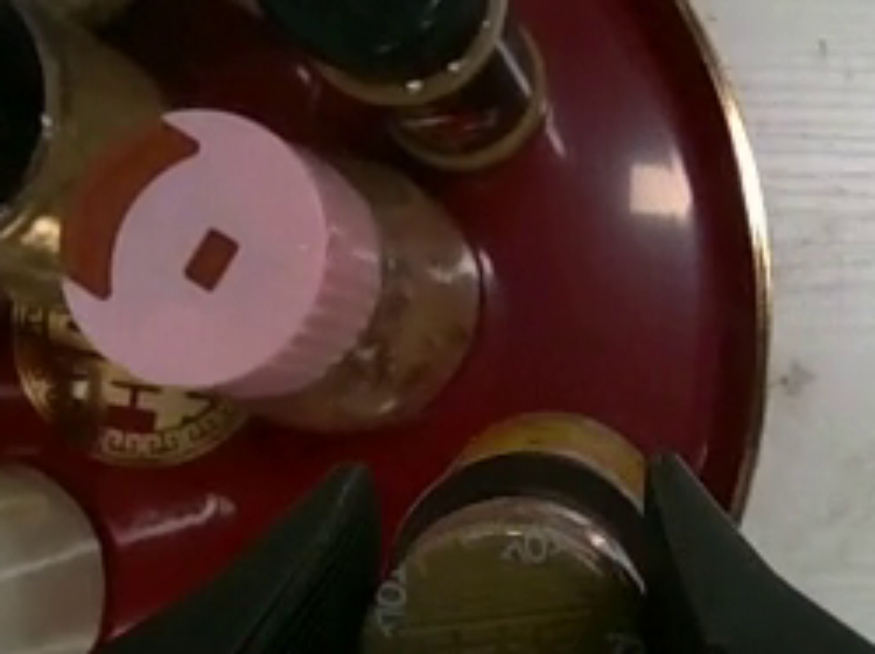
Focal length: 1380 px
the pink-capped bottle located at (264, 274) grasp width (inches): 1.7
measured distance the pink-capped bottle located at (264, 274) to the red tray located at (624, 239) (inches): 4.8
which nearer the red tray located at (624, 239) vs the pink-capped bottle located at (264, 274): pink-capped bottle
